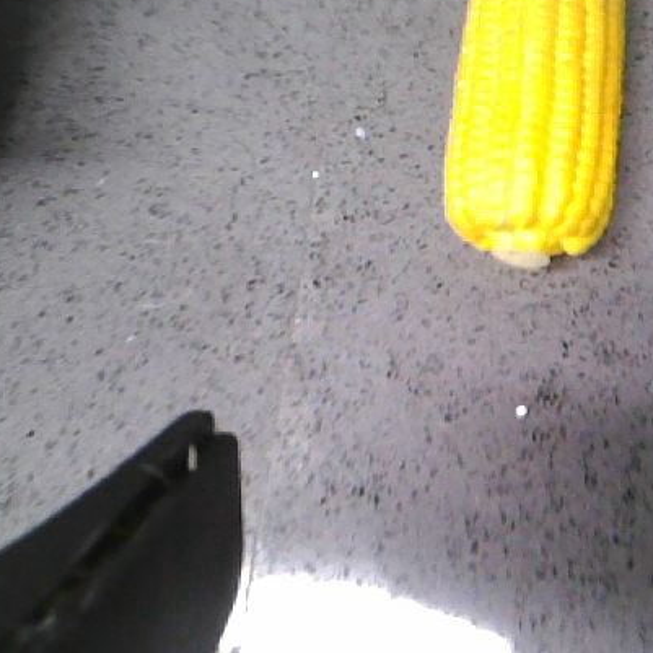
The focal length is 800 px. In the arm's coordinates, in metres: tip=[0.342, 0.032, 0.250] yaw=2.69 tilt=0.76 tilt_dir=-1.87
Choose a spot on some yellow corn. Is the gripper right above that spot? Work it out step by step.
Yellow corn: pixel (534, 131)
Spot straight below the gripper: (527, 517)
Offset right in the picture ≈ 0.012 m
Offset up in the picture ≈ 0.099 m
Picture right, in the arm's axes = (cos(yaw), sin(yaw)) = (cos(2.69), sin(2.69)) = (-0.900, 0.436)
Picture up, in the arm's axes = (-sin(yaw), cos(yaw)) = (-0.436, -0.900)
Move = offset right * picture right + offset up * picture up = 0.012 * (-0.900, 0.436) + 0.099 * (-0.436, -0.900) = (-0.054, -0.084) m
Target = tip + move = (0.342, 0.032) + (-0.054, -0.084) = (0.288, -0.052) m
Distance to move = sqrt((-0.054)^2 + (-0.084)^2) = 0.100 m
Lined up (within 0.02 m)? 0.100 >= 0.02, so no
